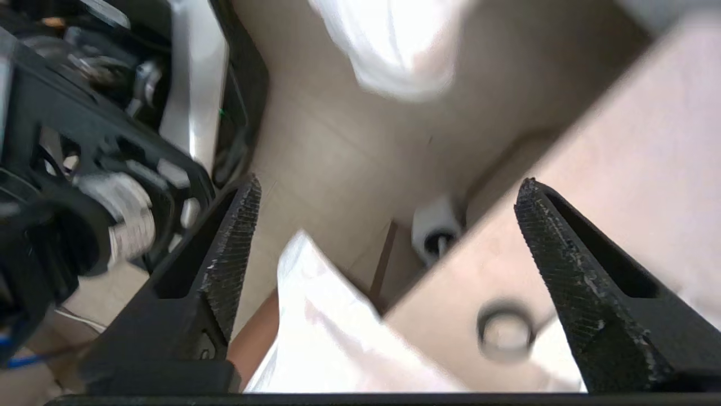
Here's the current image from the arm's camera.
Taking depth into account, the surface at (502, 273) and the surface at (599, 85) are 56.0 centimetres apart.
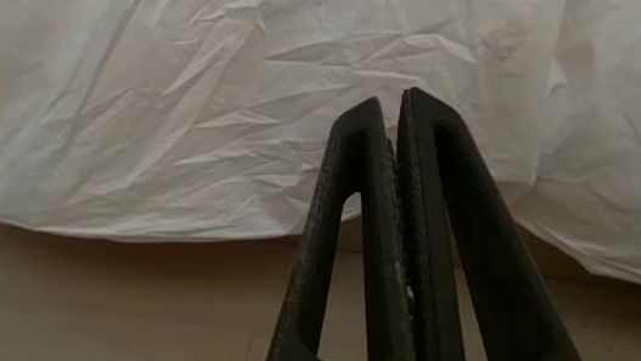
Taking depth into account, the surface at (602, 130) and the surface at (38, 47) are 40.8 centimetres apart.
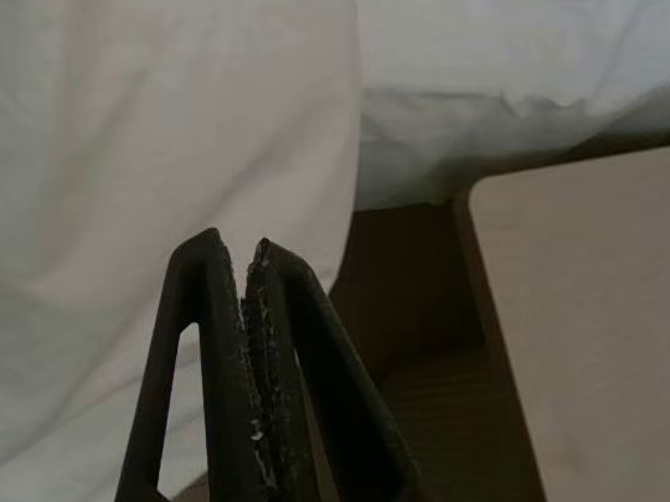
Taking depth into account, the surface at (417, 341) and the surface at (648, 454) are 50.8 centimetres apart.
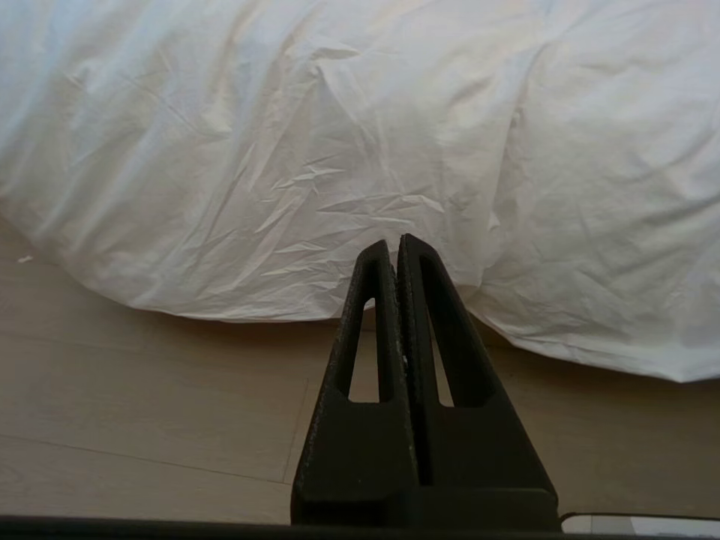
Taking depth into account, the surface at (470, 289) and the surface at (152, 283) are 41.5 centimetres apart.
